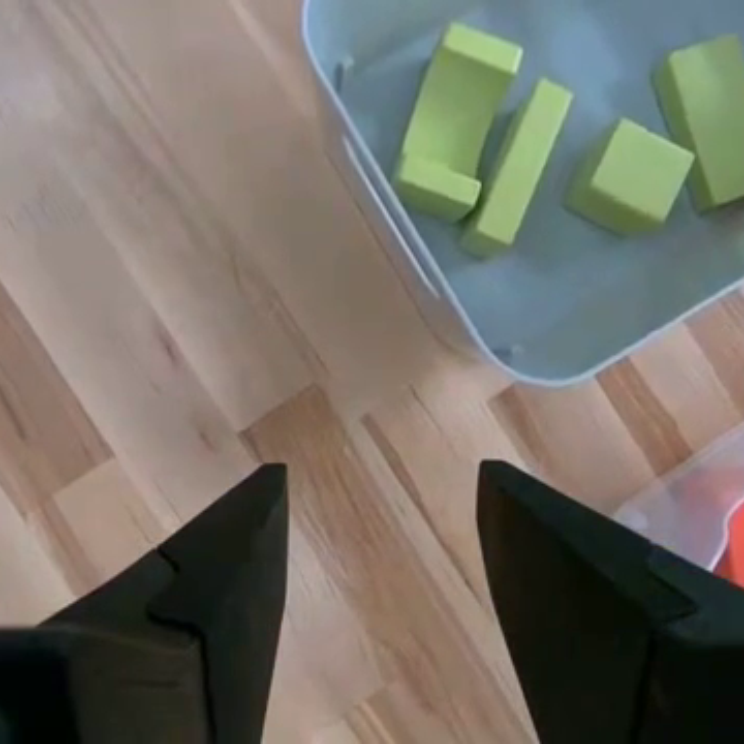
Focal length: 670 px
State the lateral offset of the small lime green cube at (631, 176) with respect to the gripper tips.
Probably 0.098 metres right.
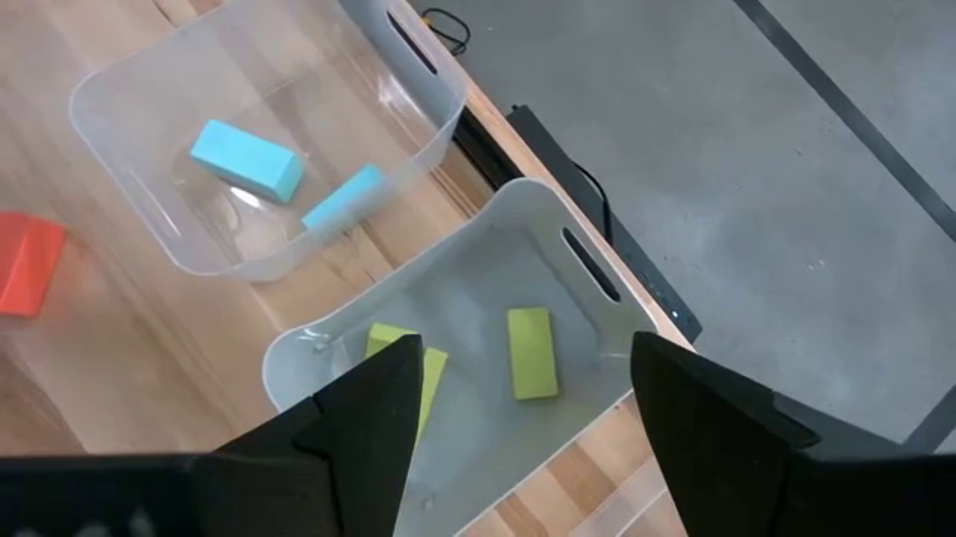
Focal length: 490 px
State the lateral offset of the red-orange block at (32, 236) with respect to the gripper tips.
Probably 0.299 metres left.
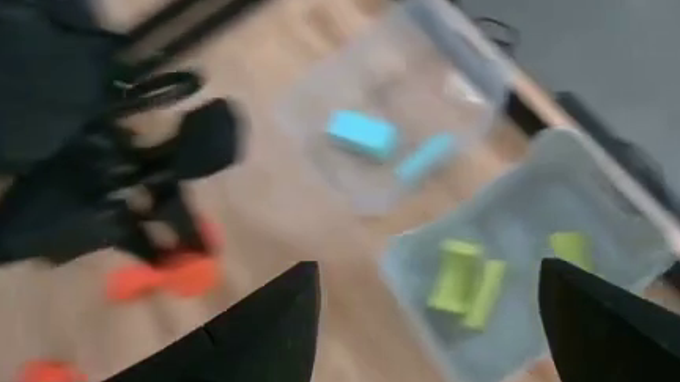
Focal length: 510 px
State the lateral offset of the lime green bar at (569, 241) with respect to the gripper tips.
Probably 0.149 metres right.
